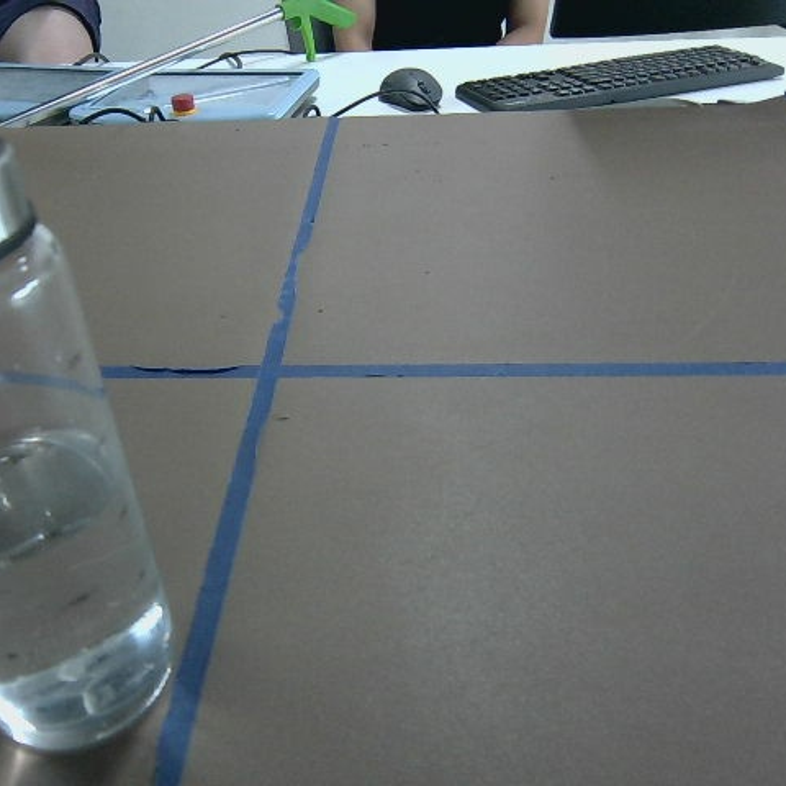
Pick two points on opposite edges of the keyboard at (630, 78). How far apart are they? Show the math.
True span ≈ 43.1 cm
Opposite edges: (465, 101), (763, 60)
Span in the image = √((763 - 465)² + (101 - 60)²) = 301 px
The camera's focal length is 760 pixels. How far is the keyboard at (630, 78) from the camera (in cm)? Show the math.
Distance = focal length × true span / span in the image = 760 × 43.1 / 301 = 108.8 cm
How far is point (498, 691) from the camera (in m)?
0.233
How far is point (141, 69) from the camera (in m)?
1.084
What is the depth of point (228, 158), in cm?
62.3
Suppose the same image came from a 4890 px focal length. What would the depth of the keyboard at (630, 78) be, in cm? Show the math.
Distance = focal length × true span / span in the image = 4890 × 43.1 / 301 = 700.2 cm
